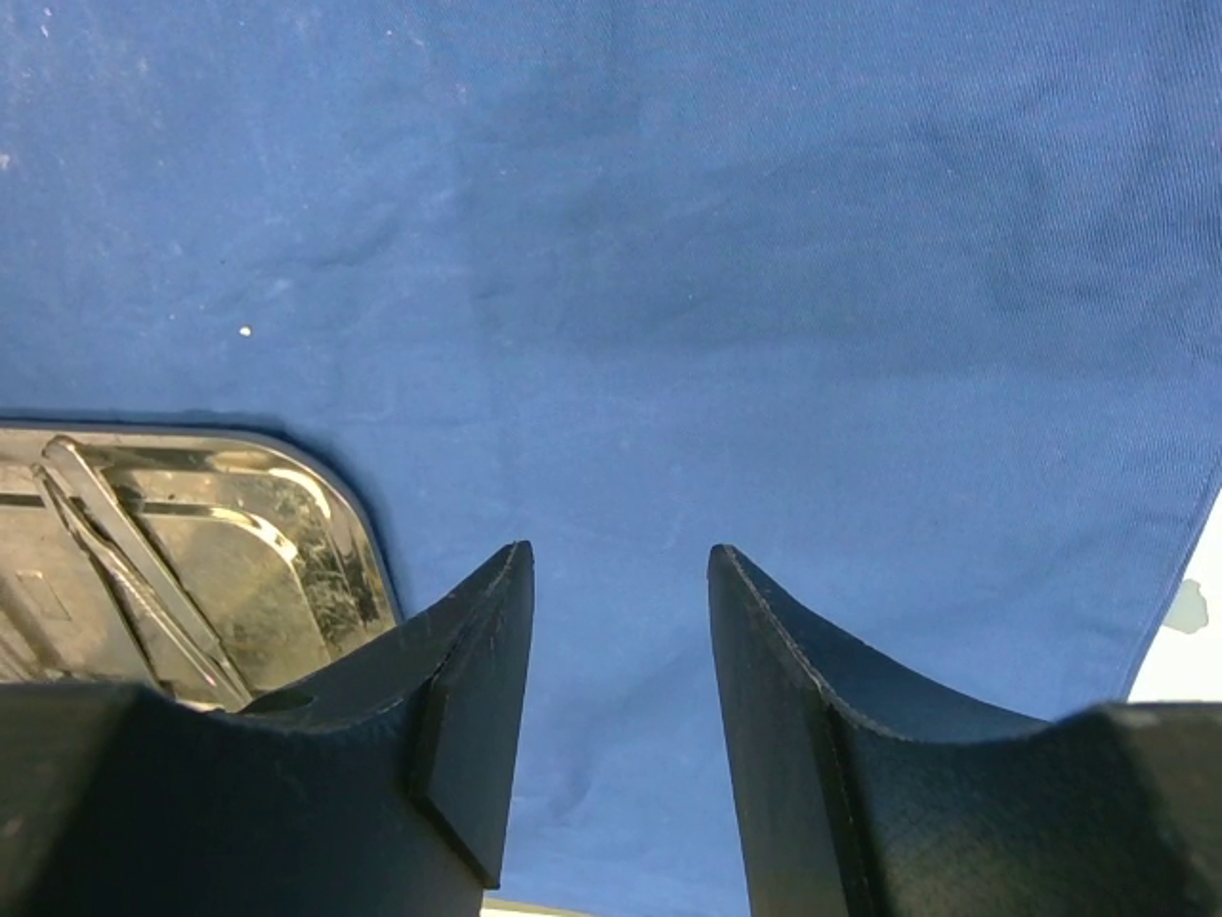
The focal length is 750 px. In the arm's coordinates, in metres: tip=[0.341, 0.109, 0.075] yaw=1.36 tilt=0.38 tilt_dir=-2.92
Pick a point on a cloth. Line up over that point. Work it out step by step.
Cloth: pixel (833, 287)
Going straight down, the gripper lands at: (657, 425)
Offset right in the image: about 0.041 m
Offset up in the image: about 0.039 m
Image right, in the arm's axes = (cos(yaw), sin(yaw)) = (cos(1.36), sin(1.36)) = (0.209, 0.978)
Image up, in the arm's axes = (-sin(yaw), cos(yaw)) = (-0.978, 0.209)
Move = offset right * image right + offset up * image up = 0.041 * (0.209, 0.978) + 0.039 * (-0.978, 0.209) = (-0.030, 0.048) m
New position = tip + move = (0.341, 0.109) + (-0.030, 0.048) = (0.311, 0.157) m
Length of the move = sqrt((-0.030)^2 + 0.048^2) = 0.057 m
Lined up before moving (within 0.02 m)? 0.057 >= 0.02, so no
